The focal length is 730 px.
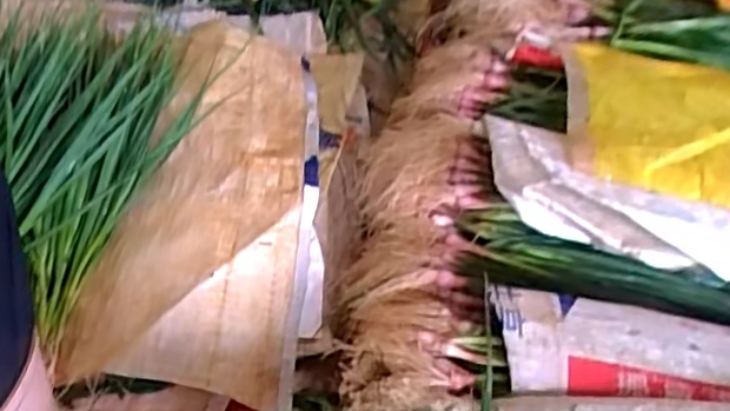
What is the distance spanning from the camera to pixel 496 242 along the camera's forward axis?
0.809 metres

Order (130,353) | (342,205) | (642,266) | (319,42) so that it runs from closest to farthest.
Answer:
(130,353), (642,266), (342,205), (319,42)

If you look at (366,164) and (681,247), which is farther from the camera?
(366,164)

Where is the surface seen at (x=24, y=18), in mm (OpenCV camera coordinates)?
(-496, -274, 992)

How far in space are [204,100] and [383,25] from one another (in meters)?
0.448

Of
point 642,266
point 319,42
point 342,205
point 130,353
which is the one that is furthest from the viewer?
point 319,42

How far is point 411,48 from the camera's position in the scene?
3.921 feet

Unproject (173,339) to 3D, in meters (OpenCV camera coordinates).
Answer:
(-0.188, 0.132, 0.701)

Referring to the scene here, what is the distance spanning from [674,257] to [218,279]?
1.408 ft

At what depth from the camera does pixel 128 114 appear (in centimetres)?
86.0

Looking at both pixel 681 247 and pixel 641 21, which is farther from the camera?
pixel 641 21

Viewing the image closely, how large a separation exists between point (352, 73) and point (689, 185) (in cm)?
48.3

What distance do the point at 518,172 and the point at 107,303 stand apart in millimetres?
436

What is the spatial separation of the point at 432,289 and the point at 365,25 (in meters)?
0.679

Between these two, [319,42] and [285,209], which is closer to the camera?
[285,209]

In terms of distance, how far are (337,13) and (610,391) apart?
815 millimetres

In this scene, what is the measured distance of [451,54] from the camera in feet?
3.287

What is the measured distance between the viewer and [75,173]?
31.42 inches

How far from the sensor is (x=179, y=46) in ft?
3.384

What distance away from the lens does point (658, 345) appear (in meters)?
0.662

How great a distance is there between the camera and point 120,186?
77.4cm

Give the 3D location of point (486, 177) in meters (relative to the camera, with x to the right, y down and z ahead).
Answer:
(0.132, -0.033, 0.855)

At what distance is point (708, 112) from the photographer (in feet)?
2.693
